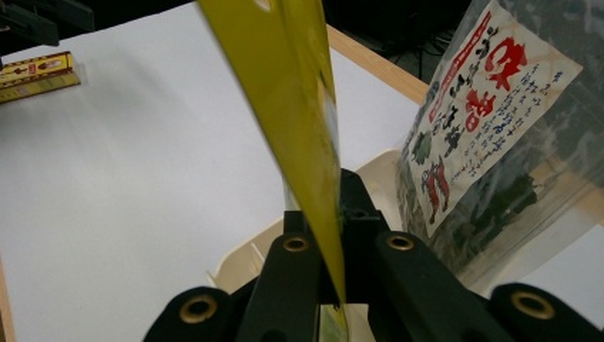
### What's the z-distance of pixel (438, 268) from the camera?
0.062 m

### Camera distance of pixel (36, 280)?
0.287 m

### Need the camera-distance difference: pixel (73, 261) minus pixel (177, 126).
-0.114 m

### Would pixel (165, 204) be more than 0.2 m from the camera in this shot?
yes

